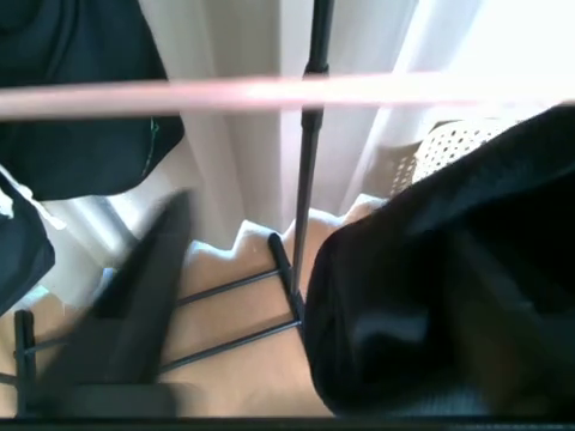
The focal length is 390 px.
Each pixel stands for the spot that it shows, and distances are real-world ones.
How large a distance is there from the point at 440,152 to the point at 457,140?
5.5cm

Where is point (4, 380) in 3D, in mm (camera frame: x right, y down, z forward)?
(-682, 397, 927)

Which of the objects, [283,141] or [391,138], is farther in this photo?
[391,138]

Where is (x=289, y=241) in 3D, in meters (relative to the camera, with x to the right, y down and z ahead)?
(0.006, 0.080, 1.224)

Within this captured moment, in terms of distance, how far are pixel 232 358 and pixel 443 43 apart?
90.6 cm

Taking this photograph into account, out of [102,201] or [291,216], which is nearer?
[102,201]

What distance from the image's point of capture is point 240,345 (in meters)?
1.080

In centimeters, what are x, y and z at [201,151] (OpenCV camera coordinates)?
(-17.2, -12.9, 78.6)

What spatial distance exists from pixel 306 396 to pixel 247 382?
0.519ft

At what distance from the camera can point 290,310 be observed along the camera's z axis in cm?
113.2

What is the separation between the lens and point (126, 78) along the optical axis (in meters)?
0.501

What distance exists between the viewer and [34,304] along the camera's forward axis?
1.122m

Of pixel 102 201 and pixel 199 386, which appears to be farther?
pixel 199 386

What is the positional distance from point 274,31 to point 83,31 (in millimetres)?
269

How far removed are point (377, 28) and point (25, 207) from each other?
1.970 ft

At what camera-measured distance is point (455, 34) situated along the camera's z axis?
0.748m

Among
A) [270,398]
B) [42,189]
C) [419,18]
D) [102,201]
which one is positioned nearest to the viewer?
[42,189]

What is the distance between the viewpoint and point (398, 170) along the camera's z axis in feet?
3.766

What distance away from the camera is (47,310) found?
1122 mm

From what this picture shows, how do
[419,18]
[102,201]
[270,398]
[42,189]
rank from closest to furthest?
[42,189], [419,18], [102,201], [270,398]

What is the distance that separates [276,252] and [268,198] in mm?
232

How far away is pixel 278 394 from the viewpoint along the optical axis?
1020 mm

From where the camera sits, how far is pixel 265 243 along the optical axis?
1235mm
